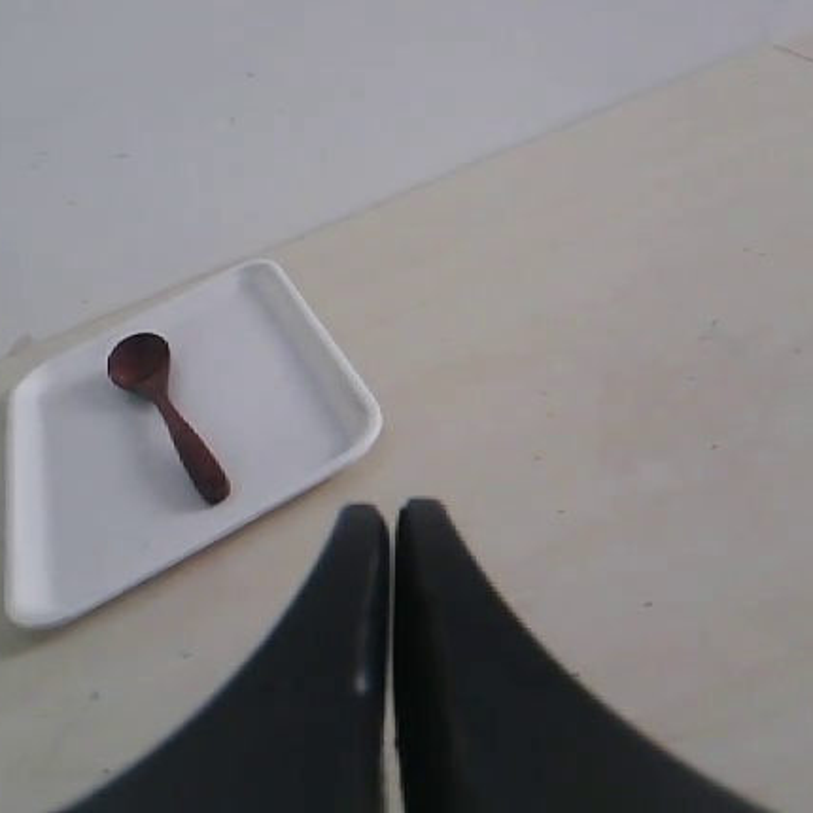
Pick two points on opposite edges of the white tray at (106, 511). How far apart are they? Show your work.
Physical span ≈ 19.6 cm
Edges: (7, 519), (331, 342)
Apparent span = √((331 − 7)² + (519 − 342)²) = 369 px
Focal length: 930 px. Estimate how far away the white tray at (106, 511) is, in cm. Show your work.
Depth = focal length × physical span / apparent span = 930 × 19.6 / 369 = 49.4 cm
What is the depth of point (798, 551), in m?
0.329
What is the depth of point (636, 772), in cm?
6.6
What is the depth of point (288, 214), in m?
0.689
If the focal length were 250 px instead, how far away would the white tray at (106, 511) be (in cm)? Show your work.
Depth = focal length × physical span / apparent span = 250 × 19.6 / 369 = 13.3 cm
